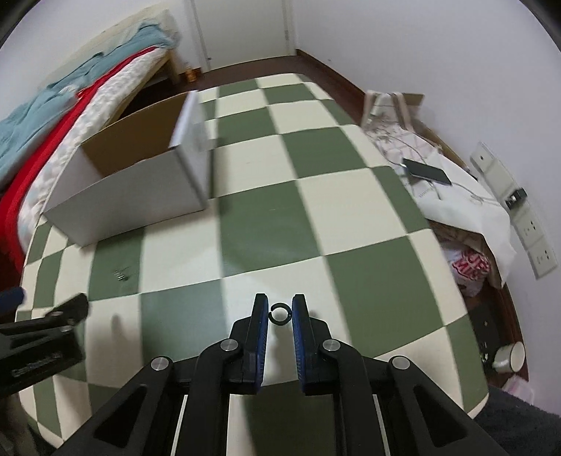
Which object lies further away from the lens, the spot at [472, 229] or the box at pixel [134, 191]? The spot at [472, 229], by depth.
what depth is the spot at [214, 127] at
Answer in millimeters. The camera is 263 millimeters from the spot at [214, 127].
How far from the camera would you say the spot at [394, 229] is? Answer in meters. Close to 0.162 meters.
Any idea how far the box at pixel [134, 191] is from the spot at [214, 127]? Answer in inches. Roughly 6.0 inches.
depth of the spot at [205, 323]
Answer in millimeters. Roughly 135 millimeters from the viewpoint.
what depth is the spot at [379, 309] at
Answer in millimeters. Somewhere near 131 millimeters.
